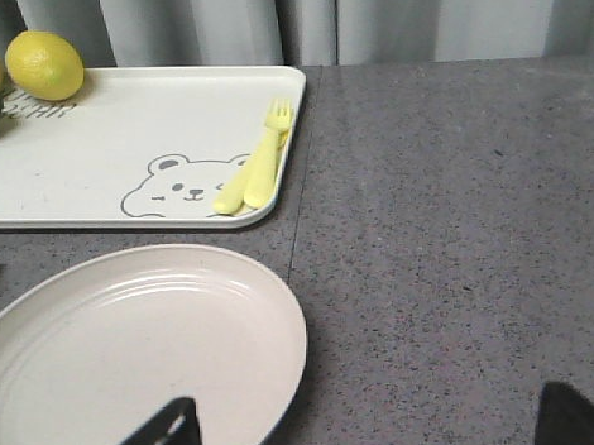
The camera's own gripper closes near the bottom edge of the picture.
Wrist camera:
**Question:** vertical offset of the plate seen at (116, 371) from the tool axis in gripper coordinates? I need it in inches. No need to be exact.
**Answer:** Down by 5 inches.

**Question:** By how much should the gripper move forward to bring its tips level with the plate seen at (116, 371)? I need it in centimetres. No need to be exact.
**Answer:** 23 centimetres.

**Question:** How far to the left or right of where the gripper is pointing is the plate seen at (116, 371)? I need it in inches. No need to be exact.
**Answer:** Left by 6 inches.

